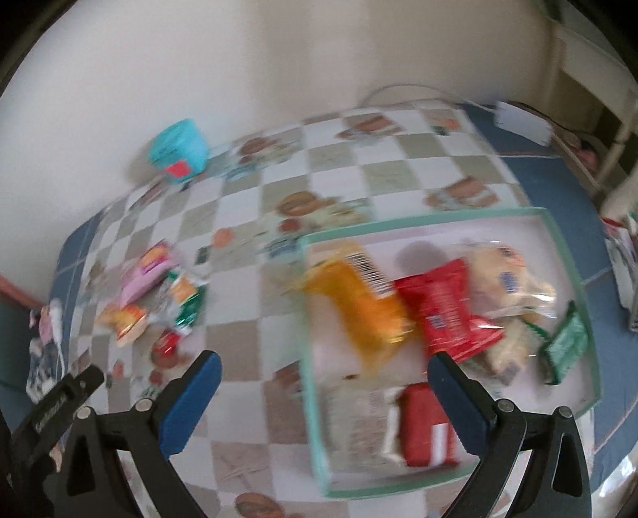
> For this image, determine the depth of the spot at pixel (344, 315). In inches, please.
7
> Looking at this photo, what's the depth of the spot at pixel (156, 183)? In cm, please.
41
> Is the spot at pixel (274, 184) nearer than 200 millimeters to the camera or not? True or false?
False
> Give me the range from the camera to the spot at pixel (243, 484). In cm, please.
15
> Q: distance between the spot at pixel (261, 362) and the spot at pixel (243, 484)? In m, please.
0.13
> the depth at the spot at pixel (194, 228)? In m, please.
0.32
